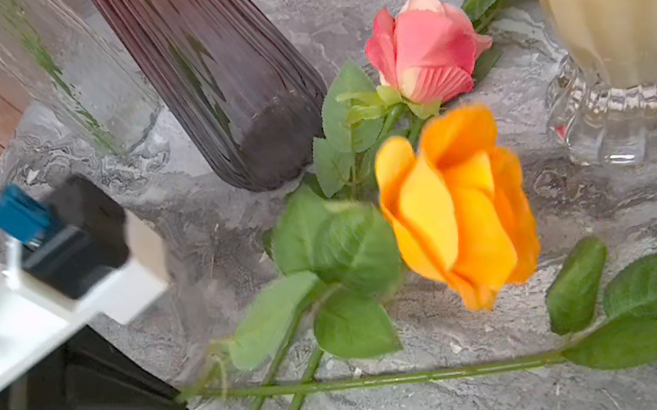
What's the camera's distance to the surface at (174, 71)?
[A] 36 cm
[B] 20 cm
[A] 36 cm

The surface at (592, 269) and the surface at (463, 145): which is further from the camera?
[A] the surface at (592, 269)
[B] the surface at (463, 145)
[A] the surface at (592, 269)

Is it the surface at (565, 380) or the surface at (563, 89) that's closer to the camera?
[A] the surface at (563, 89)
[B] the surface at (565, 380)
[B] the surface at (565, 380)

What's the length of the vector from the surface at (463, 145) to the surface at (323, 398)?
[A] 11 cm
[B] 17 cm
[B] 17 cm

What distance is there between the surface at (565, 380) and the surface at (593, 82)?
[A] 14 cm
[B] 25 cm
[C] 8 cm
[A] 14 cm

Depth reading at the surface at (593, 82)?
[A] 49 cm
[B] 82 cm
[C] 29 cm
[C] 29 cm

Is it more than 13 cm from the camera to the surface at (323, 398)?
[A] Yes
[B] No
[A] Yes

